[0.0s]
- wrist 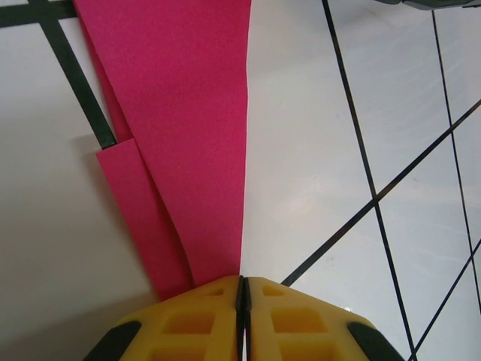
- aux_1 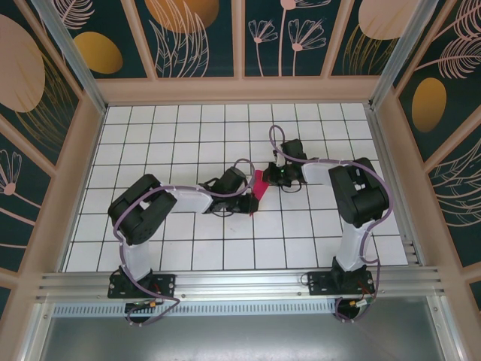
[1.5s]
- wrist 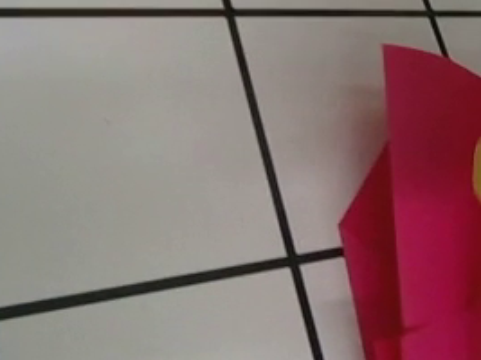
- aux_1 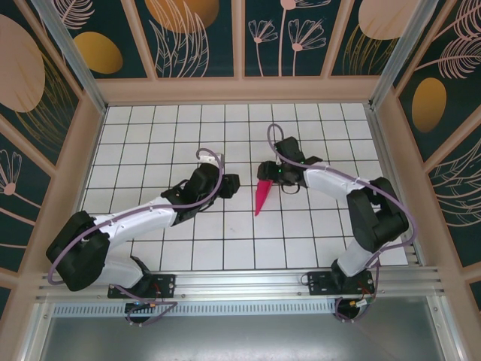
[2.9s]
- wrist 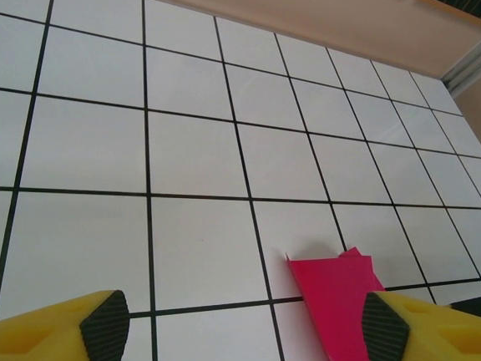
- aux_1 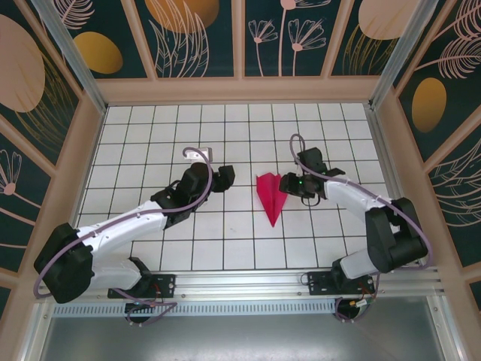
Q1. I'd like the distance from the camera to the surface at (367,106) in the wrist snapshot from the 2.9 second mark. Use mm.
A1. 509

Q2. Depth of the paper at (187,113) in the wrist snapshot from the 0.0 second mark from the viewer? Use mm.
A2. 83

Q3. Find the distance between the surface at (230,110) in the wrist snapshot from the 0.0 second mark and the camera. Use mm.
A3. 92

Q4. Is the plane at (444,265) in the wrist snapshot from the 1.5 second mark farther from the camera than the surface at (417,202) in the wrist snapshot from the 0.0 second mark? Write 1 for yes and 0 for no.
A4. 1

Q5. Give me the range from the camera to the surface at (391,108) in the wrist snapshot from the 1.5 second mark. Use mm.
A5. 246

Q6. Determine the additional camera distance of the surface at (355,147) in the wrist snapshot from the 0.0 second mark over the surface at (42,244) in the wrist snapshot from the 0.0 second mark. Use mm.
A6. 67

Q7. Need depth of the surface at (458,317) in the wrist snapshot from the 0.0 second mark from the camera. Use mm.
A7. 208

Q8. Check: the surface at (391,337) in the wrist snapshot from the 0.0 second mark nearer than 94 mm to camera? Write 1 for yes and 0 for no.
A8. 0

